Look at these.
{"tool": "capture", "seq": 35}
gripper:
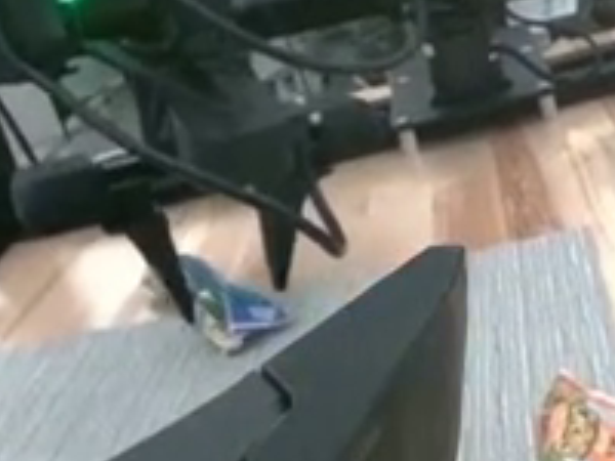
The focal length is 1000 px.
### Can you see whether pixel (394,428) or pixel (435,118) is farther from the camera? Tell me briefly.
Looks like pixel (435,118).

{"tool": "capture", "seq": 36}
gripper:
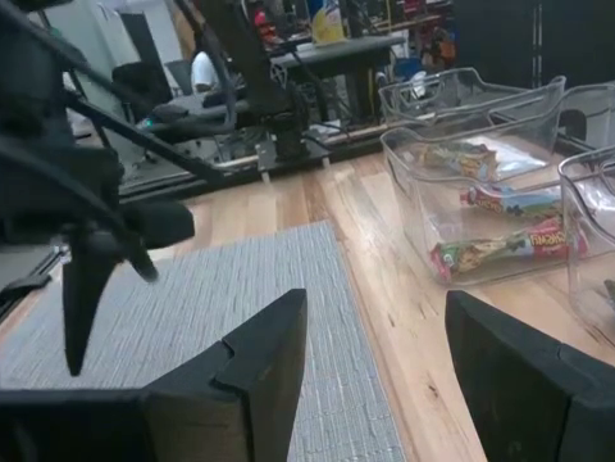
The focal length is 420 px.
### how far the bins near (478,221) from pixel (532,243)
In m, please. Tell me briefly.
roughly 0.049 m

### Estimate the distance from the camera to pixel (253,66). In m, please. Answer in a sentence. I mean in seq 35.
It's 0.538 m away.

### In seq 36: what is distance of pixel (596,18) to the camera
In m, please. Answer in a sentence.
I'd estimate 3.156 m.

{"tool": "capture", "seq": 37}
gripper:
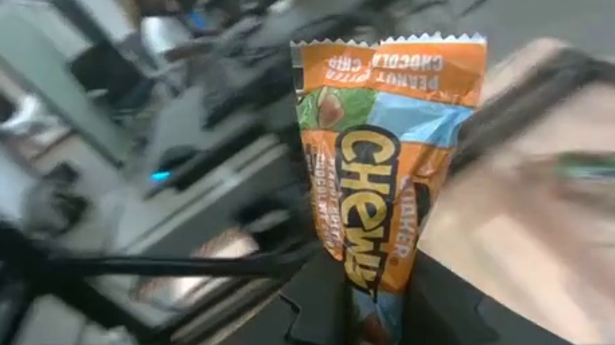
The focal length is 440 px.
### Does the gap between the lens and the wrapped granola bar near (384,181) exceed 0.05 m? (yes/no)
Yes

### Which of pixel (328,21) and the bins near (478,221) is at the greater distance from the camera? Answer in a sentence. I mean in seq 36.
That's pixel (328,21).

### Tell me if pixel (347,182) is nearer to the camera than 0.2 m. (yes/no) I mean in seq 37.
Yes

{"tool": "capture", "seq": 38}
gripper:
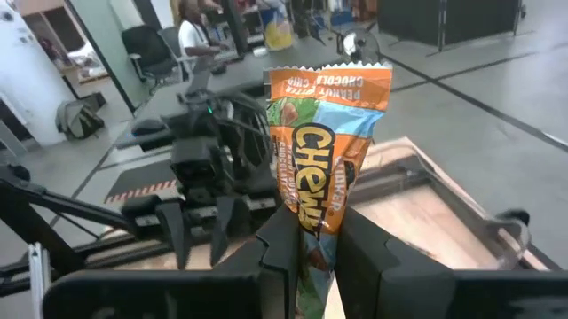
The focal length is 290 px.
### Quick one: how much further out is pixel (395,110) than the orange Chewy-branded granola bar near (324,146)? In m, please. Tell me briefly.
2.456 m behind.

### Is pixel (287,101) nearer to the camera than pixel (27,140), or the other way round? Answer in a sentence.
That's pixel (287,101).

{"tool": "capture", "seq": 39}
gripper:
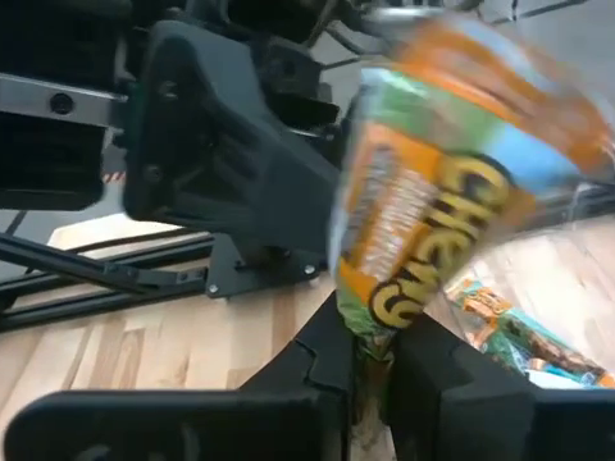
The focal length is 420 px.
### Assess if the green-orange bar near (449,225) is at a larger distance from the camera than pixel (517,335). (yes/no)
No

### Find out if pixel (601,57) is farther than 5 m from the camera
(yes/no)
No

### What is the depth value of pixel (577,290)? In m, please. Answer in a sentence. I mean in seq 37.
I'd say 0.397 m.

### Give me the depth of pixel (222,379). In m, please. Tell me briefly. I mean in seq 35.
Roughly 0.531 m.

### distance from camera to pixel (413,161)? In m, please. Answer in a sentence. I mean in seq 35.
That's 0.736 m.

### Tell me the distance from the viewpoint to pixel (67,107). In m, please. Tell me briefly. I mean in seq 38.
Close to 3.519 m.

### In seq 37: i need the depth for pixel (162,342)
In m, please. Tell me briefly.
Roughly 0.630 m.

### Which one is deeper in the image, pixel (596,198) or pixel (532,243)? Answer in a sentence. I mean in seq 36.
It would be pixel (532,243).

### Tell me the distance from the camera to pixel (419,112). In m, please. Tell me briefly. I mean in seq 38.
Estimated at 2.394 m.

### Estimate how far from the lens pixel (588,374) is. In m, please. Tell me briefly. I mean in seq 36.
About 0.059 m.

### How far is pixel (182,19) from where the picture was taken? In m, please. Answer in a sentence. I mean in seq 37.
I'd say 3.393 m.

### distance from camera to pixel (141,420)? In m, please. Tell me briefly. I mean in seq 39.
0.035 m, roughly.

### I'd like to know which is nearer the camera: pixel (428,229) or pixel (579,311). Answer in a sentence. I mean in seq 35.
Pixel (579,311) is closest.

